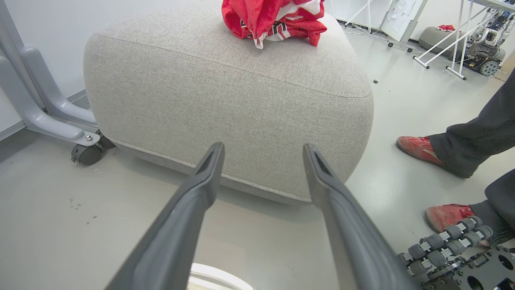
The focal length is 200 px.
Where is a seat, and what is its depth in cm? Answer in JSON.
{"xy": [225, 88], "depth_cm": 29.9}
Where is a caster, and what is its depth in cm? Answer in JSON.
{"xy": [86, 151], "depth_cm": 46.4}
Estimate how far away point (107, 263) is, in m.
0.342
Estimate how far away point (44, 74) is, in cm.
46.5
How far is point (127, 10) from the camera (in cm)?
67.1
